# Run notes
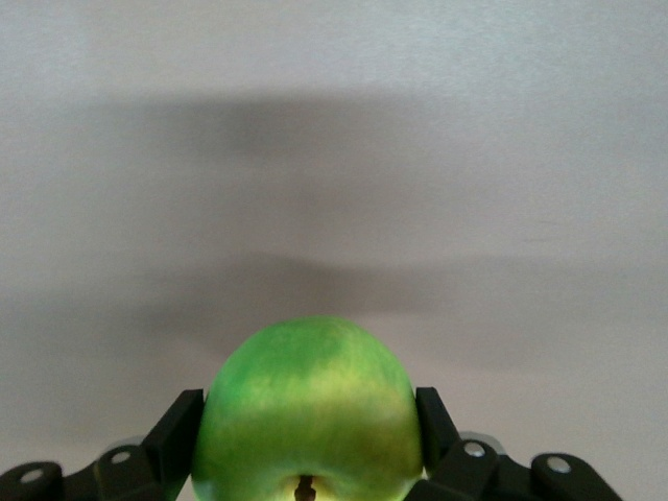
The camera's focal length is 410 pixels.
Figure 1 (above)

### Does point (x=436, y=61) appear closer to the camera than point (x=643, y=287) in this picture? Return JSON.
{"value": true}

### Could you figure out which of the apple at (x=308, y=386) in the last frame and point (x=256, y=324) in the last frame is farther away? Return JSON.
{"value": "point (x=256, y=324) in the last frame"}

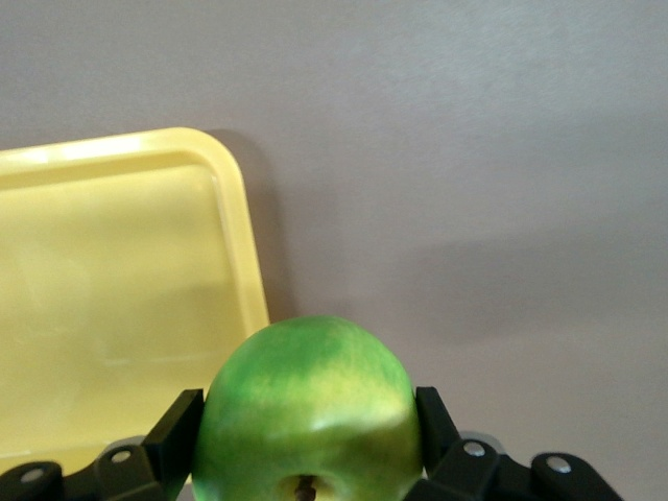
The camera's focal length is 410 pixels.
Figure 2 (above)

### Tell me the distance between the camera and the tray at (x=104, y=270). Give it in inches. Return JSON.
{"value_in": 11.4}

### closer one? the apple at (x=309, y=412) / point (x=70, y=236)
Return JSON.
{"value": "apple at (x=309, y=412)"}

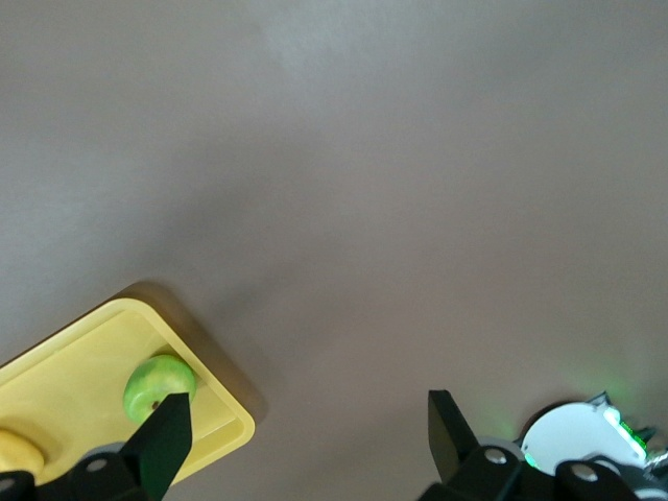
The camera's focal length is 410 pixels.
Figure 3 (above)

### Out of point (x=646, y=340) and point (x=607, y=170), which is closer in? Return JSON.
{"value": "point (x=607, y=170)"}

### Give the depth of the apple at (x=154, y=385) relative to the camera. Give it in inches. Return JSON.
{"value_in": 17.9}

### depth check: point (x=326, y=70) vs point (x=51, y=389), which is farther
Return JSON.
{"value": "point (x=51, y=389)"}

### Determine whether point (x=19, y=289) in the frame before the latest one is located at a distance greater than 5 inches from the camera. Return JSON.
{"value": true}

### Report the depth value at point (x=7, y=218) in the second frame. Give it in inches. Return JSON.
{"value_in": 10.9}

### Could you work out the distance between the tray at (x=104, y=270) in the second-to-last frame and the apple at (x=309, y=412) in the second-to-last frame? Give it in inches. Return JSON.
{"value_in": 9.3}

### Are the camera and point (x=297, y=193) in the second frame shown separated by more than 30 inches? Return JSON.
{"value": false}

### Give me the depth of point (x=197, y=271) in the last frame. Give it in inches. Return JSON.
{"value_in": 18.9}

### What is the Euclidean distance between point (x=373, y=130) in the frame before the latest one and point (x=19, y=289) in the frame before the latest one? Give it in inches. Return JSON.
{"value_in": 11.0}

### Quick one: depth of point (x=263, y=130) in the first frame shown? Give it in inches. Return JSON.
{"value_in": 8.6}

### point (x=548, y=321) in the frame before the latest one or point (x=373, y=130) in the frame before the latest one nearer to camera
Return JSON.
{"value": "point (x=373, y=130) in the frame before the latest one"}

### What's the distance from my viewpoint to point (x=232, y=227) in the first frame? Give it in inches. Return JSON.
{"value_in": 9.5}

